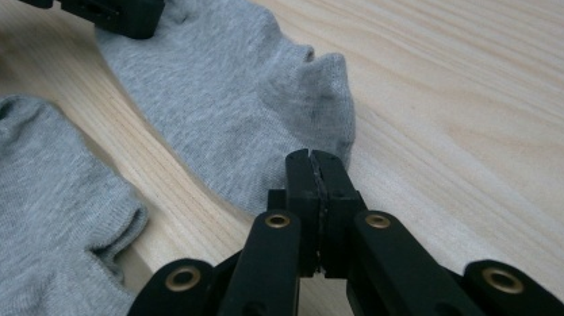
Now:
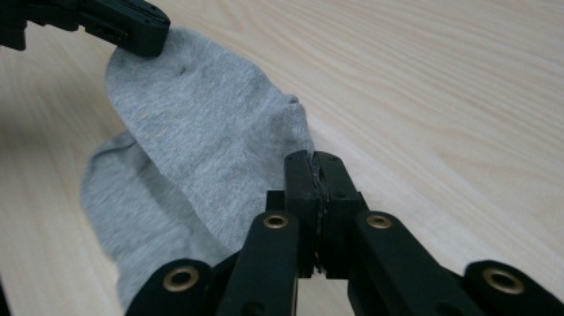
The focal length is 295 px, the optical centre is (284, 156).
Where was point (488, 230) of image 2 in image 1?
[527, 246]
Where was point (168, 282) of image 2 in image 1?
on the gripper
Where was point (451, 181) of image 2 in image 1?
[464, 170]
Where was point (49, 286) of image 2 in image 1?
out of view
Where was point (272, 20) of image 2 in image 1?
out of view
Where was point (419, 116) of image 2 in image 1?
[414, 74]
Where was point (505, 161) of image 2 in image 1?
[543, 135]
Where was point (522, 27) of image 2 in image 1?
out of view
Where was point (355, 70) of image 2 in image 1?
[321, 13]
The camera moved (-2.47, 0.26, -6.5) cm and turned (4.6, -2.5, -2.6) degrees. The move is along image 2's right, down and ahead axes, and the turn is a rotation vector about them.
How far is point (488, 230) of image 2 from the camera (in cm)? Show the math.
In image 1: (527, 246)
Lens distortion: small
Corrected for the turn = (527, 246) rotated by (-4.6, 2.5, 2.6) degrees = (552, 289)
Shift in x = 552 − 488 = 64 px
Pixels from centre = 552 − 284 = 268 px
Depth = (focal length × move right − pixels from centre × move ahead) / shift = (295 × (-2.47) − 268 × (-6.5)) / 64 = (-728.65 − (-1742)) / 64 = 1013.35 / 64 = 15.8 cm
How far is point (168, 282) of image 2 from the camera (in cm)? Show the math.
In image 1: it moves with the camera, so can't triangulate
Depth ≈ 5.5 cm
